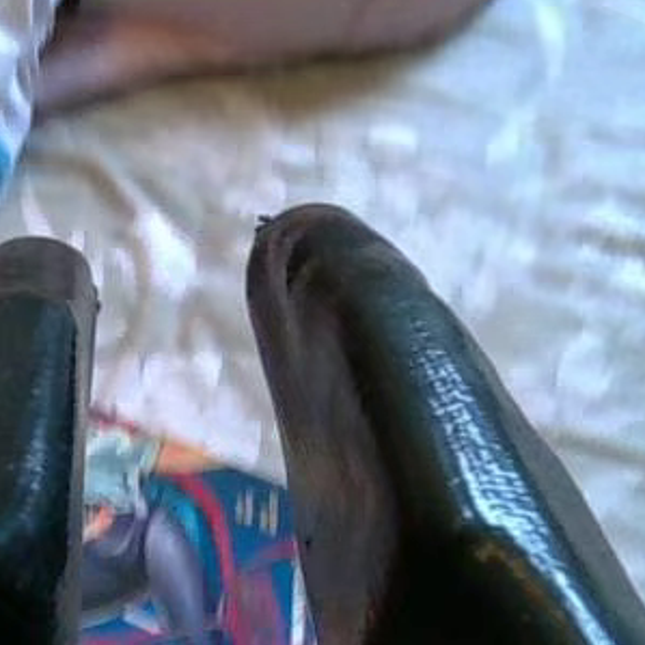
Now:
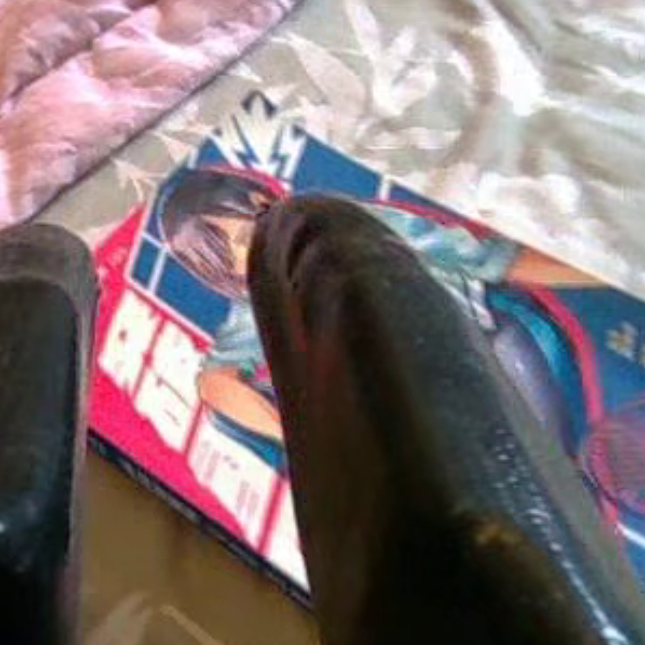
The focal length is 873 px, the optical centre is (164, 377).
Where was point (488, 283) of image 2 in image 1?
[142, 477]
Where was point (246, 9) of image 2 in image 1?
out of view
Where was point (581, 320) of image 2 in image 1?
[214, 496]
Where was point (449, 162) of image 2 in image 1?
[121, 355]
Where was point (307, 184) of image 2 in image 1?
out of view
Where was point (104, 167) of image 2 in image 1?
out of view
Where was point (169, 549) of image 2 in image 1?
out of view
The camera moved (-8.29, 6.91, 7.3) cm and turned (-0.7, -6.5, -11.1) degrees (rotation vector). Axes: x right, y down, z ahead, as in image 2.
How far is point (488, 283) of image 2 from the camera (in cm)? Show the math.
Same point in image 1: (142, 477)
Lens distortion: small
With the camera's turn undone = (142, 477) rotated by (0.7, 6.5, 11.1) degrees = (223, 470)
Disparity in x = 223 - 488 = -265 px
Pixels from centre = 223 - 164 = 59 px
Depth = (focal length * move right - pixels from centre * move ahead) / disparity = (873 * (-8.29) - 59 * 7.3) / (-265) = (-7237.17 - 430.7) / (-265) = -7667.87 / (-265) = 28.9 cm
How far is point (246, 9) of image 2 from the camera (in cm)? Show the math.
Same point in image 1: out of view, so can't triangulate
Depth by eye: about 35.9 cm
